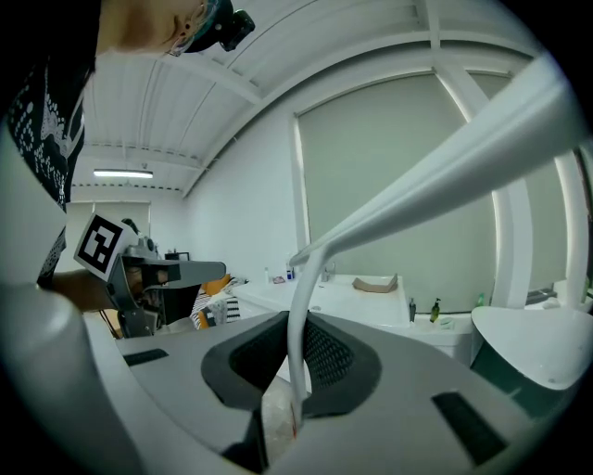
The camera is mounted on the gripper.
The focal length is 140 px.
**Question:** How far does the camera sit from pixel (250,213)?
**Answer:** 64.7 inches

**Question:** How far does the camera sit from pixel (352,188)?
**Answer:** 43.7 inches

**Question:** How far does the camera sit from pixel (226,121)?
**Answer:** 65.9 inches

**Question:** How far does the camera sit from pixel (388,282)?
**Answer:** 29.7 inches

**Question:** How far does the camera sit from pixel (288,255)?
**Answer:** 46.2 inches

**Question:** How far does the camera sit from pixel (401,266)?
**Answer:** 35.0 inches

